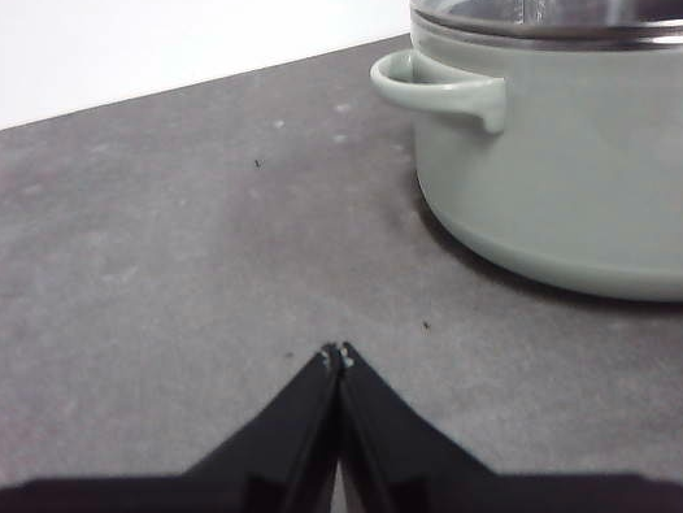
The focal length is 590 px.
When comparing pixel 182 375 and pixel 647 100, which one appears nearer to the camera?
pixel 647 100

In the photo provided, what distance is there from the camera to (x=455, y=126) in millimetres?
280

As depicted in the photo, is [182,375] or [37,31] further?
[37,31]

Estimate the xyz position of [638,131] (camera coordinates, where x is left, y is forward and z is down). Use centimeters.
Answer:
(-11.2, 22.4, -4.7)

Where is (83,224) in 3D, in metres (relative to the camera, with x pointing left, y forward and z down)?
(0.205, 0.469, -0.026)

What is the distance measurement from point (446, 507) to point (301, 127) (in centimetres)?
51.8

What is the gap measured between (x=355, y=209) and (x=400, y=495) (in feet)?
1.152

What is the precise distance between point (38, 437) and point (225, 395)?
94 millimetres

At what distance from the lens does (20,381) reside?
328mm

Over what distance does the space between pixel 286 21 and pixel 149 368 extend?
55.0 centimetres

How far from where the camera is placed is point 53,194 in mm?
529

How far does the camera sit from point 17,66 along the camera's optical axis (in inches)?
26.98

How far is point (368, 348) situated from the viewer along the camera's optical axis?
0.990 feet

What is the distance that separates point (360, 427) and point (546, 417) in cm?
18.4

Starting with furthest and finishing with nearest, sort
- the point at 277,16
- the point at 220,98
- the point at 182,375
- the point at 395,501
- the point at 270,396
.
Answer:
1. the point at 277,16
2. the point at 220,98
3. the point at 182,375
4. the point at 270,396
5. the point at 395,501

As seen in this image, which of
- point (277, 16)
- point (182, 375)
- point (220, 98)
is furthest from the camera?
point (277, 16)

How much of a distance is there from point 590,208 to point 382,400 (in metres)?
0.185

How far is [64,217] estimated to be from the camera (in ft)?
1.597

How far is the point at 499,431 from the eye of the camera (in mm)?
249

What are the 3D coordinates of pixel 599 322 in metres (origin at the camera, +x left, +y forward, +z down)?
(-0.125, 0.288, 0.032)

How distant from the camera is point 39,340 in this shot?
1.163 feet

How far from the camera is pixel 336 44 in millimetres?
767

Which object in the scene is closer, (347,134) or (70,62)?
(347,134)
